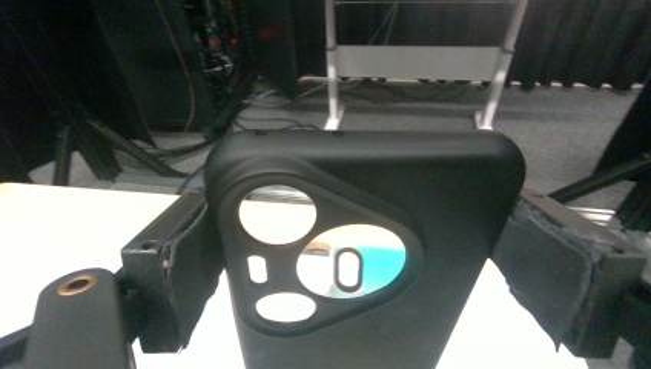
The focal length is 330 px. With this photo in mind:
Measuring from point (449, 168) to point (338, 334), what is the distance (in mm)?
58

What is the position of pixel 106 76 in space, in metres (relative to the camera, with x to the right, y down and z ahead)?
(-0.816, -0.403, 1.239)

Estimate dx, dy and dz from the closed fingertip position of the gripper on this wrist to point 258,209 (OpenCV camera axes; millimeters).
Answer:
(-99, 29, 345)

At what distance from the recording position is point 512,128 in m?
1.642

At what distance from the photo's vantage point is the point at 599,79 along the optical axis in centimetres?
182.5

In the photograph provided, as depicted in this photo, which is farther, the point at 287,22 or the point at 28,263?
the point at 287,22

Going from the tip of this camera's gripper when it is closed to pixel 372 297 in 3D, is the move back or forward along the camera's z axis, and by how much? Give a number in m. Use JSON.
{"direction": "back", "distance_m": 0.022}

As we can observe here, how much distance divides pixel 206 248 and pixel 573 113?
2.133 metres

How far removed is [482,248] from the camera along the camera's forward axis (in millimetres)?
86

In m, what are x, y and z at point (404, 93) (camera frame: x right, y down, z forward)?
(0.465, -0.529, 1.943)

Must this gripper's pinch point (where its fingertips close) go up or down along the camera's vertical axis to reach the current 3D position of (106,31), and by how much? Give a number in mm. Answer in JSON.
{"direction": "up", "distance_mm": 530}

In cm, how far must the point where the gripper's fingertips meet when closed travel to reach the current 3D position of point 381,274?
3.1

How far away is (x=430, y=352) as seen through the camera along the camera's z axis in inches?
4.38

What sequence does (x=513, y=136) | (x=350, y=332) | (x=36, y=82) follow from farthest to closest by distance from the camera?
(x=513, y=136), (x=36, y=82), (x=350, y=332)

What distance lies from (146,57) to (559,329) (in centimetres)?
149.6

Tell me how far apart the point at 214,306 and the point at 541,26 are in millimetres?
2062

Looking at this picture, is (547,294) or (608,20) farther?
(608,20)

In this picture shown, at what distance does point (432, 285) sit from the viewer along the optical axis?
90 millimetres

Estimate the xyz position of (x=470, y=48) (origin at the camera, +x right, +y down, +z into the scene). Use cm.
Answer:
(62.0, -57.6, 141.2)

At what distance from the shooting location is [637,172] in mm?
1023

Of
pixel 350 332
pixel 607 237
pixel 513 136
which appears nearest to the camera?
pixel 607 237

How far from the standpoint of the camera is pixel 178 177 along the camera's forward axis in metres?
1.486

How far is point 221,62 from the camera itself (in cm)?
169.6

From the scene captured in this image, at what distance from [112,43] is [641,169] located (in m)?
1.807

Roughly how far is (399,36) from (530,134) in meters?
0.810

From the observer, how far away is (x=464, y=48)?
4.643ft

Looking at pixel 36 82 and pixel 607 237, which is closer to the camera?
pixel 607 237
